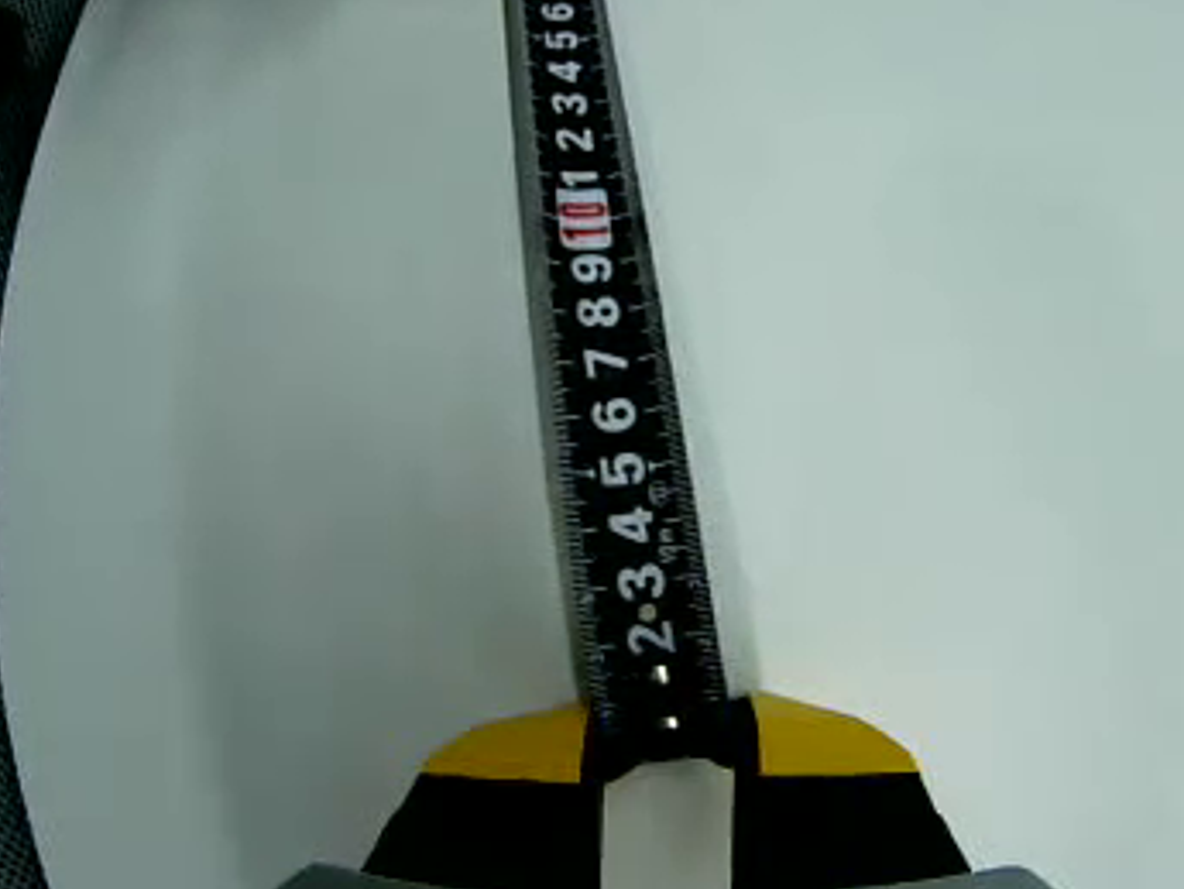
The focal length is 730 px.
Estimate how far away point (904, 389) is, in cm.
14.1
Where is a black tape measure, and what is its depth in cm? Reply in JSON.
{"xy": [629, 523], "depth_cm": 11.7}
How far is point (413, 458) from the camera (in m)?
0.140
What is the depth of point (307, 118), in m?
0.166
